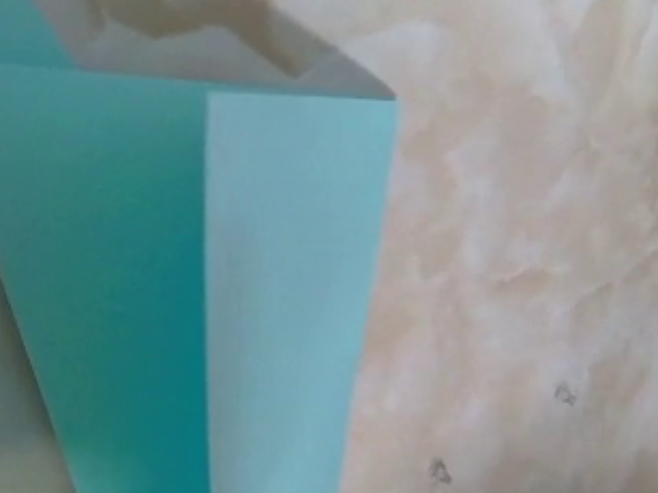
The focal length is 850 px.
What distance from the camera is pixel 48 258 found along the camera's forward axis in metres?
0.097

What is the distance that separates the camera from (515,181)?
18.2 cm

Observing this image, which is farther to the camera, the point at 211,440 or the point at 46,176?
the point at 211,440

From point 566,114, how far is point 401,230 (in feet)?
0.177

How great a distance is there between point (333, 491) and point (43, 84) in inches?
4.00

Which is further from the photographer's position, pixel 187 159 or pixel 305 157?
pixel 305 157

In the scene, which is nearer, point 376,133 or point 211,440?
point 211,440

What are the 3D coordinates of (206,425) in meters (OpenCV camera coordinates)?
(-0.017, 0.025, 0.116)

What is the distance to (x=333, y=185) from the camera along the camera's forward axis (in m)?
0.131

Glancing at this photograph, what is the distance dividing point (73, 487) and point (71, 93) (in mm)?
58

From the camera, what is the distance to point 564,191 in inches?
7.81

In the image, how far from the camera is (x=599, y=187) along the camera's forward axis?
0.210m

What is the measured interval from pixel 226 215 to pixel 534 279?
4.30 inches

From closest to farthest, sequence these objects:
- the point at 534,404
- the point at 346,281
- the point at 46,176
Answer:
the point at 46,176
the point at 346,281
the point at 534,404

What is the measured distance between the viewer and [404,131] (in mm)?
151

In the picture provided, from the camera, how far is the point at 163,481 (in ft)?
0.379

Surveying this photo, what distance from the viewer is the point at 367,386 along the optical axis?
16.4cm

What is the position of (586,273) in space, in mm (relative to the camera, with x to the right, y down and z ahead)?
(63, 7, 219)

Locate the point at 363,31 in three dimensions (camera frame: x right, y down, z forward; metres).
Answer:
(0.005, -0.033, 0.137)

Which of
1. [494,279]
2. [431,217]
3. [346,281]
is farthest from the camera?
[494,279]

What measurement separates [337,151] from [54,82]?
5.1cm

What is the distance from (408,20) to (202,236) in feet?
0.193

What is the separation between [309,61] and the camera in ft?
0.426
